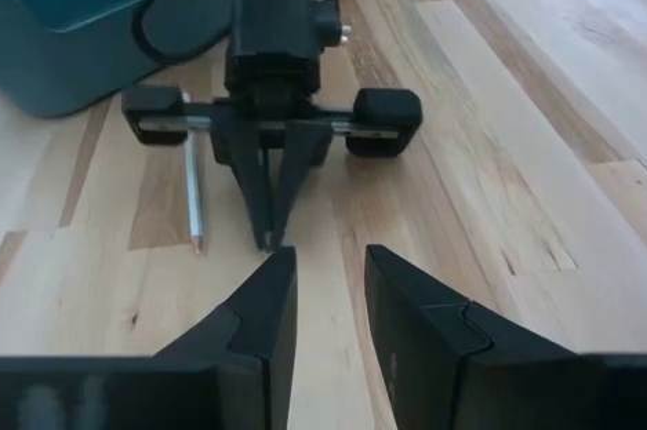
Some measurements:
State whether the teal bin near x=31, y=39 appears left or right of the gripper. Left
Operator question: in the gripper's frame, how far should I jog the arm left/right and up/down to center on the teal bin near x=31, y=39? Left: 200 millimetres, up: 41 millimetres
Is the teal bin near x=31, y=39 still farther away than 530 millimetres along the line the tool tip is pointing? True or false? False
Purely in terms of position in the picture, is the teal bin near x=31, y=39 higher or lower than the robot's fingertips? Higher
